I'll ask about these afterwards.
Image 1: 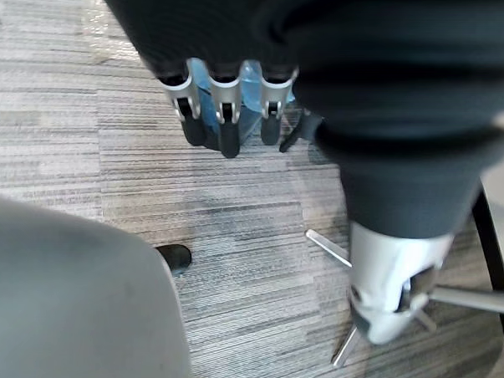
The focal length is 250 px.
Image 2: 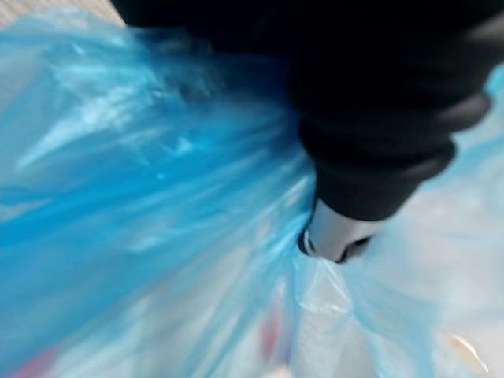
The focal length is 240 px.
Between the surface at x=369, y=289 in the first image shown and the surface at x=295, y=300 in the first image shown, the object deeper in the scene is the surface at x=295, y=300 in the first image shown.
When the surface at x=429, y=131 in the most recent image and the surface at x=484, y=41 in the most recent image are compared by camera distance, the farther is the surface at x=429, y=131 in the most recent image.
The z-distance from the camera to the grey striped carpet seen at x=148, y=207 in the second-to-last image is 55.4 cm.
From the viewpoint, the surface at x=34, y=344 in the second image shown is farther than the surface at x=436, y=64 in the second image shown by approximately 8.5 cm.
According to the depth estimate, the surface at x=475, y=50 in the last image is 8.6 cm from the camera.
